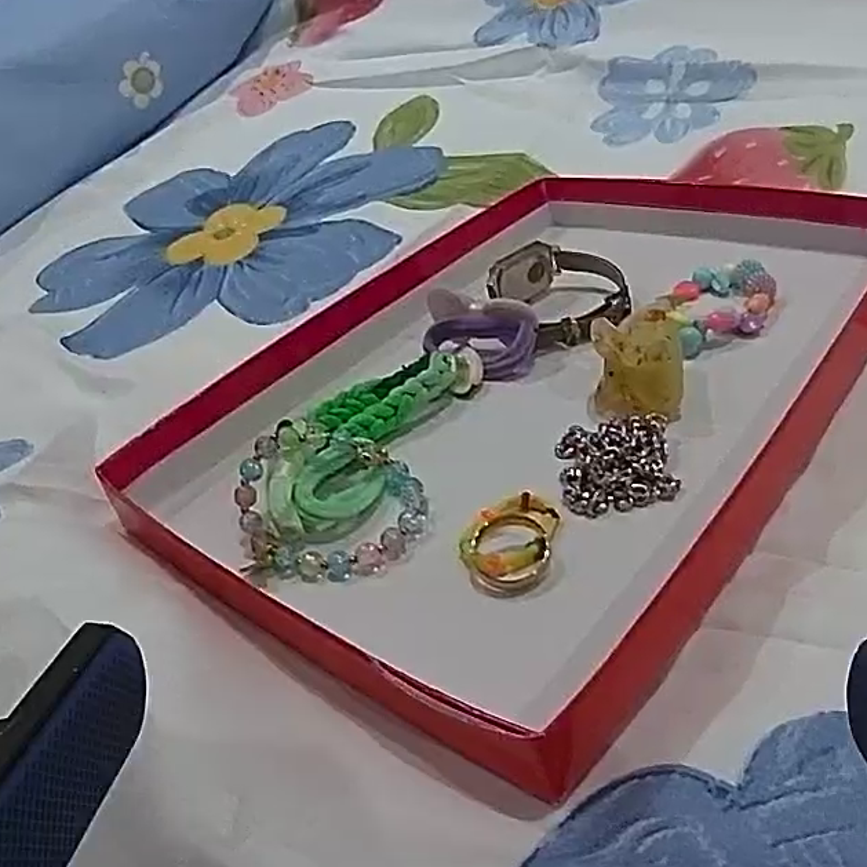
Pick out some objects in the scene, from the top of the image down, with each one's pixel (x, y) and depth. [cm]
wristwatch: [527, 274]; 37.9 cm
colorful bead bracelet: [749, 281]; 33.8 cm
purple flower hair tie: [502, 332]; 34.1 cm
colorful bead bracelet: [302, 488]; 27.3 cm
gold ring bracelet: [513, 568]; 24.1 cm

